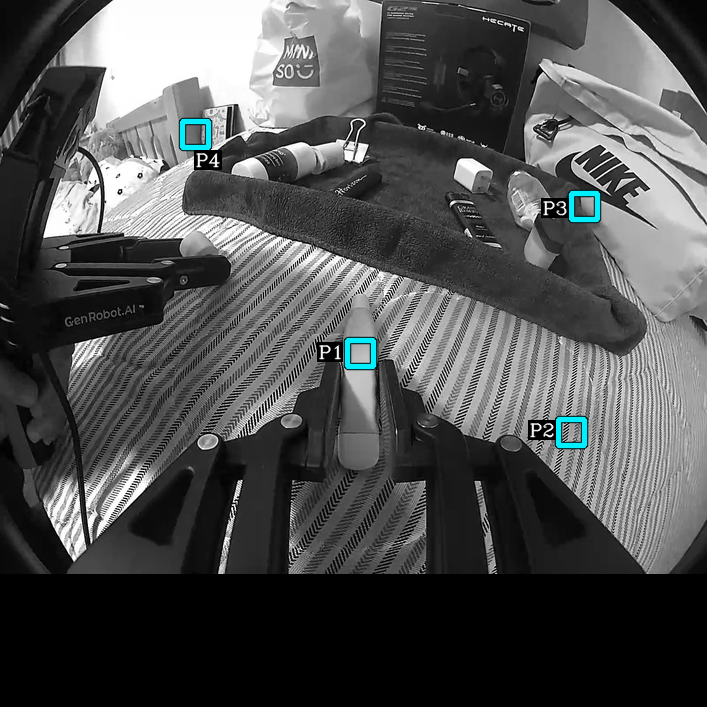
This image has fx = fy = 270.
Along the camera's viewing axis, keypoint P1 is 11.8 centimetres out.
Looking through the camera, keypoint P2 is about 9.9 centimetres away.
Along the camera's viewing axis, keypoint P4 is 63.1 centimetres out.
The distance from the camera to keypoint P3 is 21.0 centimetres.
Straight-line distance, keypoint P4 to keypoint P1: 92.0 centimetres.
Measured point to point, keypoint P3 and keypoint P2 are 24.8 centimetres apart.
